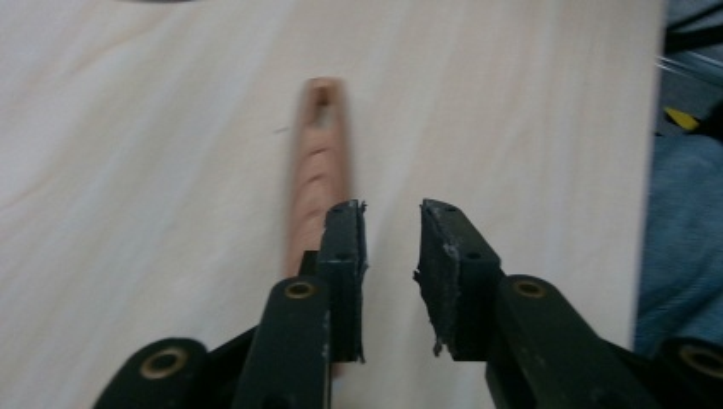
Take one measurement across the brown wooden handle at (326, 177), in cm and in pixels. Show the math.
Actual size ≈ 2.4 cm
Opposite edges: (292, 175), (350, 179)
Size in the image = √((350 - 292)² + (179 - 175)²) = 58 px
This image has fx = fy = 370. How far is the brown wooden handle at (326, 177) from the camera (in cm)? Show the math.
Distance = focal length · actual size / size in the image = 370 · 2.4 / 58 = 15.3 cm
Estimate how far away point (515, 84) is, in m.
0.18
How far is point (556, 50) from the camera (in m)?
0.20
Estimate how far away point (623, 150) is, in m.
0.18
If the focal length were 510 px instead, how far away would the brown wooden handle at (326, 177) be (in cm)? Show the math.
Distance = focal length · actual size / size in the image = 510 · 2.4 / 58 = 21.1 cm
